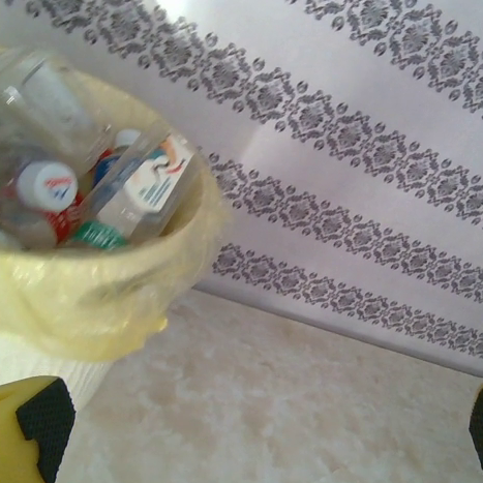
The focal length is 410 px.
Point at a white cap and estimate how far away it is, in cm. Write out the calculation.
Pixel: (48, 185)
Edges: (42, 210), (50, 161)
Apparent size = sqrt((50 - 42)**2 + (210 - 161)**2) = 50 px
Physical size ~ 3.3 cm
Depth = focal length * physical size / apparent size = 410 * 3.3 / 50 = 27.1 cm
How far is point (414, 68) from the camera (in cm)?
48.9
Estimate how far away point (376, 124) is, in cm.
53.4
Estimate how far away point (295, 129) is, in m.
0.53
